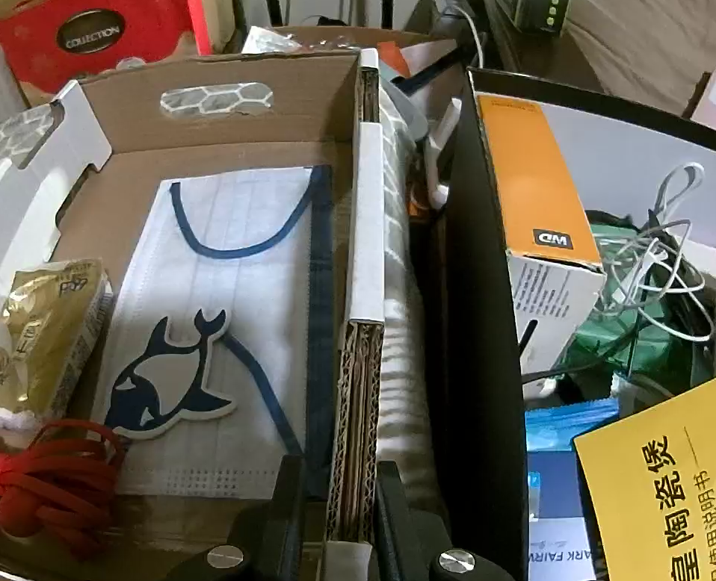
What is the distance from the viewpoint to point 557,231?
15.9 centimetres

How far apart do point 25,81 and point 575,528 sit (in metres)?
0.884

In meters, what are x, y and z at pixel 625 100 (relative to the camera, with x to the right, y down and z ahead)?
(0.164, -0.122, 0.232)

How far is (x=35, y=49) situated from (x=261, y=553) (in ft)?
2.617

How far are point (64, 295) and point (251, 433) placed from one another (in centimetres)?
10.0

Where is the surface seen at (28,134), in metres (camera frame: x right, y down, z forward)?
(-0.272, -0.144, 0.301)

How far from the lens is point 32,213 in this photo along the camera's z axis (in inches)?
7.62

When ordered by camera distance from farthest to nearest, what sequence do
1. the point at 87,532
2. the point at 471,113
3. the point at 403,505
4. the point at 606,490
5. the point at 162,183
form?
the point at 162,183 > the point at 471,113 > the point at 606,490 > the point at 87,532 > the point at 403,505

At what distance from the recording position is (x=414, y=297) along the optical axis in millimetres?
209

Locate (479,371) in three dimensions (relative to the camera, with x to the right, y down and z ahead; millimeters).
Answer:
(43, 28, 158)

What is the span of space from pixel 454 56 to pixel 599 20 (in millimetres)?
268

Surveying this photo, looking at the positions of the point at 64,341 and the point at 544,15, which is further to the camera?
the point at 544,15

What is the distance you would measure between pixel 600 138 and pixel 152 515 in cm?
30.9

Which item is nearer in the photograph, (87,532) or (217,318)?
(87,532)

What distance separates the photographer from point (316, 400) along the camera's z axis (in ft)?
0.529

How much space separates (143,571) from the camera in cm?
11.8

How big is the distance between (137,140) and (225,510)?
0.745 ft

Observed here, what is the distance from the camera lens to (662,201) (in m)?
0.279

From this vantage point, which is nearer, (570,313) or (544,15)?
(570,313)

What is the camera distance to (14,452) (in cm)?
13.3

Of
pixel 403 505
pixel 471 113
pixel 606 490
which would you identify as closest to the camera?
pixel 403 505

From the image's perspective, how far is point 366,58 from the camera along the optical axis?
208 mm

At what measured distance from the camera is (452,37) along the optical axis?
710mm
